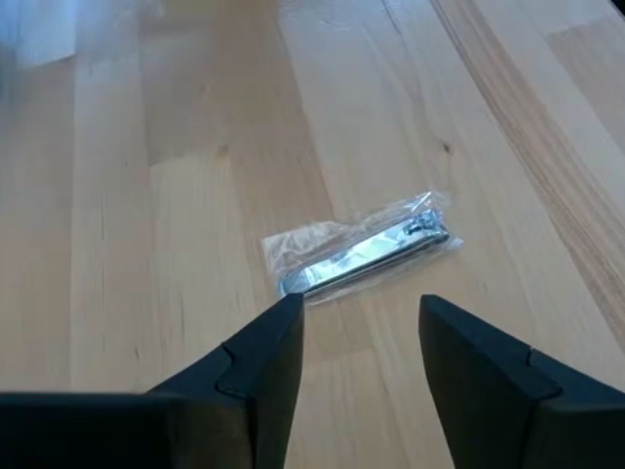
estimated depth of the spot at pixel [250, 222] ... 8.5 in
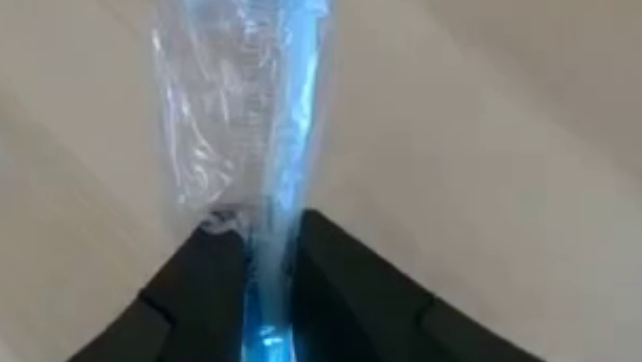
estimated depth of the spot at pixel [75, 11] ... 6.8 in
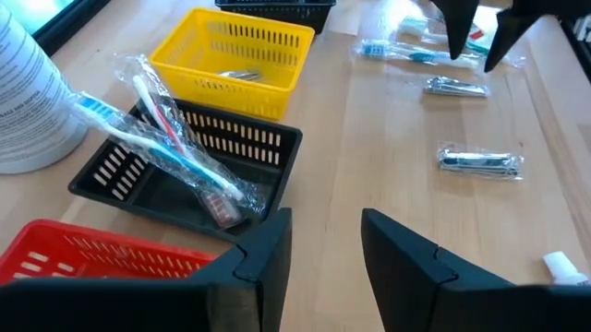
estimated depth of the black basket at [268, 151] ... 11.3 in
